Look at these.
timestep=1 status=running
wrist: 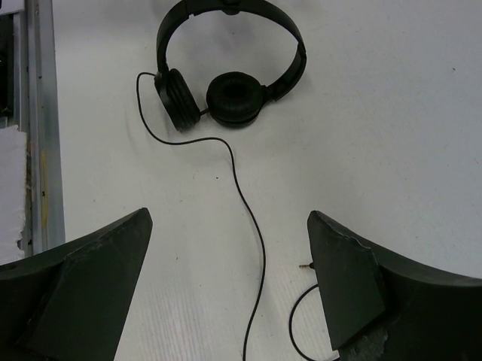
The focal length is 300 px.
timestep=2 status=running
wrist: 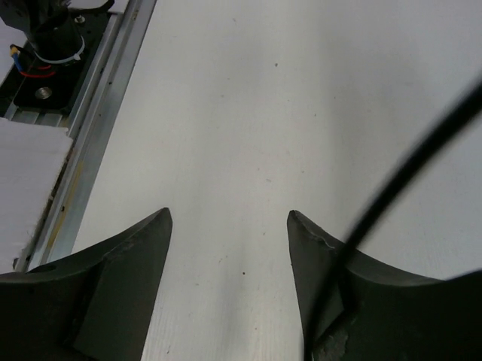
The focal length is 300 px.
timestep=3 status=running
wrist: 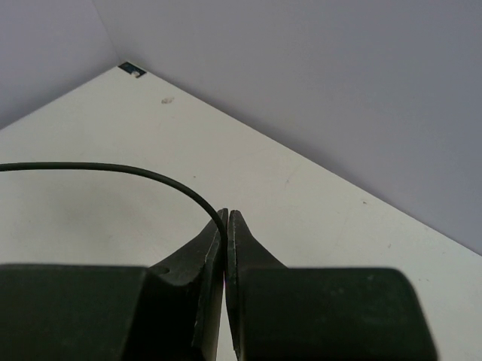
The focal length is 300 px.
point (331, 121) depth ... 47 cm
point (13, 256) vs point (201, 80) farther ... point (201, 80)
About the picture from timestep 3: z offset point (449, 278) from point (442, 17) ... 12 cm
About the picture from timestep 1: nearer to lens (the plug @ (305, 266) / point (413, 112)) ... the plug @ (305, 266)
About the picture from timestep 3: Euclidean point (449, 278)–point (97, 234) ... 54 cm
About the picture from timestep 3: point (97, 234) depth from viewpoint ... 50 cm
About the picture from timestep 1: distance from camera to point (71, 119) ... 39 cm
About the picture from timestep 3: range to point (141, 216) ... 52 cm
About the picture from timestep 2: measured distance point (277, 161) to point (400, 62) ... 29 cm
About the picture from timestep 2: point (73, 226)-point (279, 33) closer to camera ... point (73, 226)
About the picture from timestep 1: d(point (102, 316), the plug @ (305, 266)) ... 24 cm
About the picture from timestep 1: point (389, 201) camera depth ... 33 cm
